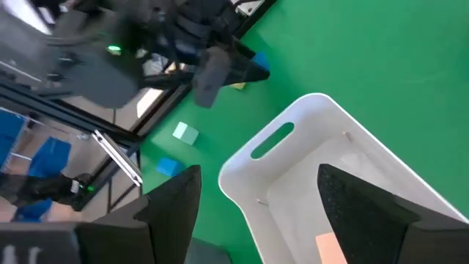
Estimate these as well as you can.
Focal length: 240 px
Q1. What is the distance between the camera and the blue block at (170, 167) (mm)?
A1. Its depth is about 421 millimetres.

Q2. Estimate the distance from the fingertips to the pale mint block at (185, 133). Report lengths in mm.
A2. 324 millimetres in a straight line.

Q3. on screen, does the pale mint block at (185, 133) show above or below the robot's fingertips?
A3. The pale mint block at (185, 133) appears above the robot's fingertips in the frame.

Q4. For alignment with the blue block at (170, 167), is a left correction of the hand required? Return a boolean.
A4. True

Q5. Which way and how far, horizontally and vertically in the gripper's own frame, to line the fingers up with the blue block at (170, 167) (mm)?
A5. It's 127 millimetres to the left and 149 millimetres down.

